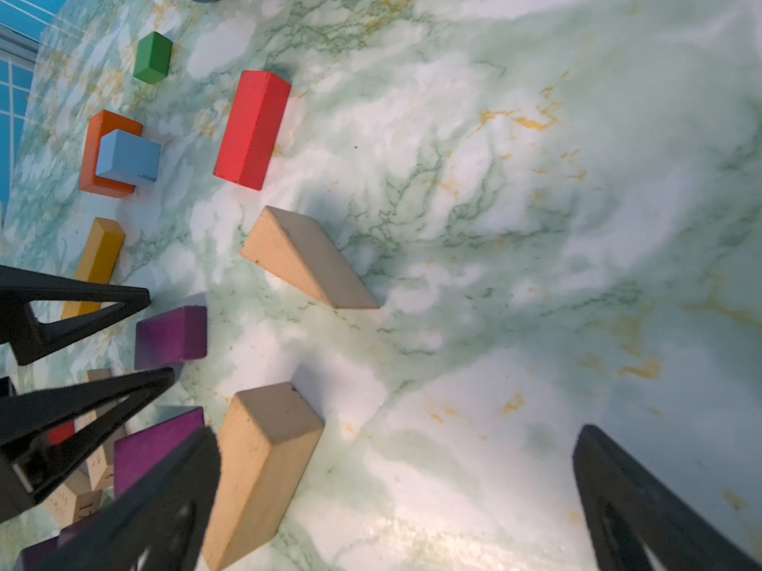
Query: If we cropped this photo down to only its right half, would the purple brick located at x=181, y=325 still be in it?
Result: no
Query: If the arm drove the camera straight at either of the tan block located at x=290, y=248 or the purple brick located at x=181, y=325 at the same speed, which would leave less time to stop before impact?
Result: the tan block
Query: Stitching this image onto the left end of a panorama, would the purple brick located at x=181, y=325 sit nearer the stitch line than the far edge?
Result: no
